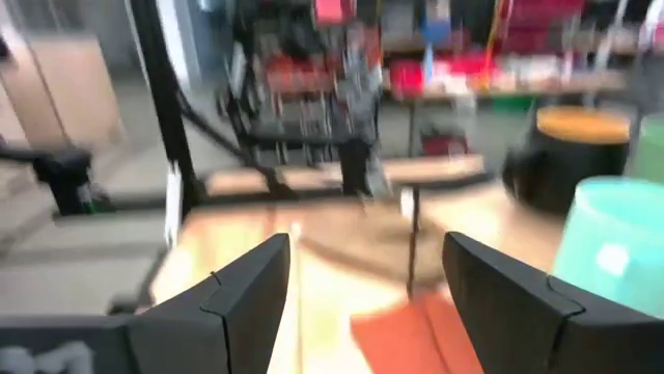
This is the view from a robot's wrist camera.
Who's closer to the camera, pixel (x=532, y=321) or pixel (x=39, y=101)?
Pixel (x=532, y=321).
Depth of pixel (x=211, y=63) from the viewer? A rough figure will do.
Around 517 centimeters.
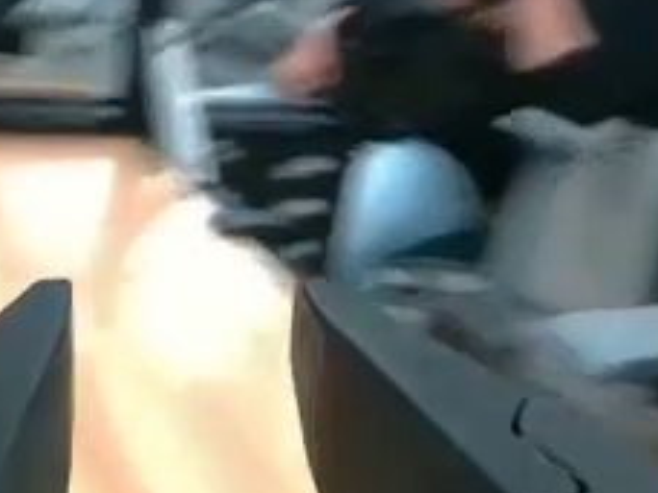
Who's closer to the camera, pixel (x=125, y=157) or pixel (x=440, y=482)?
Pixel (x=440, y=482).
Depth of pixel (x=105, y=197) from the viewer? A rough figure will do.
Around 67 centimeters.
